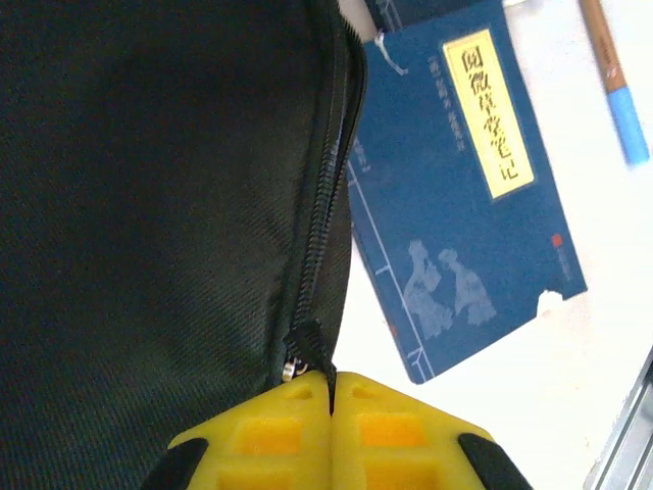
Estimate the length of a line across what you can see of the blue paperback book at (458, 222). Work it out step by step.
Actual span ≈ 18.5 cm
Edge pixels: (400, 30), (494, 341)
Span in pixels = √((494 − 400)² + (341 − 30)²) = 325 px
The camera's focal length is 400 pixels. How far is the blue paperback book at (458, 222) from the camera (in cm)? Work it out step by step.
Depth = focal length × actual span / span in pixels = 400 × 18.5 / 325 = 22.8 cm
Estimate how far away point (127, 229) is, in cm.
15.5
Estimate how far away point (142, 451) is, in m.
0.140
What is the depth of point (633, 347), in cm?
29.7
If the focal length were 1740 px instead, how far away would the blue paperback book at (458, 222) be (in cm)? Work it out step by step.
Depth = focal length × actual span / span in pixels = 1740 × 18.5 / 325 = 99.0 cm
